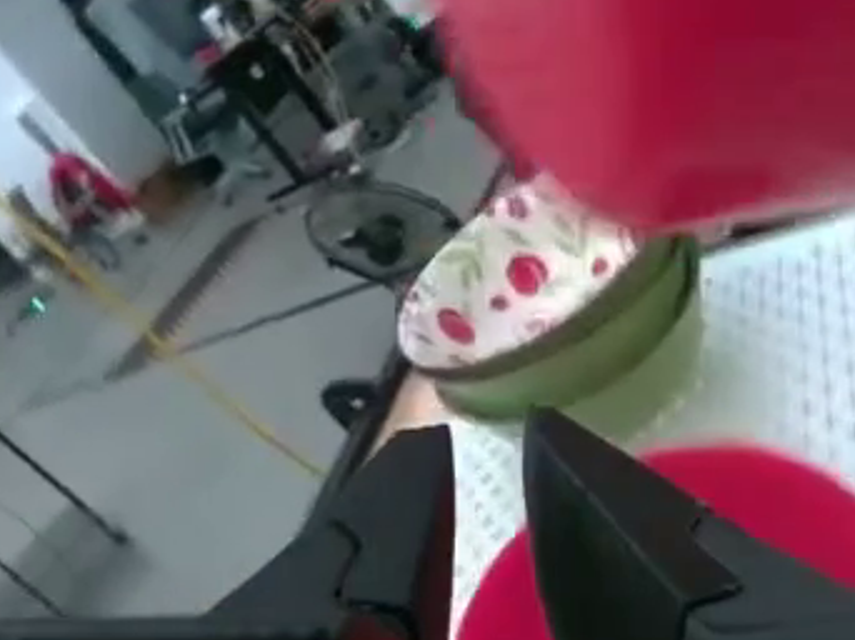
**Question:** fingertips to the plain red mini bowl near [781, 498], full move in tool frame pls
**Answer:** right by 89 mm, down by 67 mm, forward by 85 mm

**Question:** I need to line up with the patterned bowl near [536, 266]. How far sideways?
**Answer:** right by 50 mm

**Question:** Forward distance along the tool axis, fingertips to the patterned bowl near [536, 266]?
**Answer:** ~251 mm

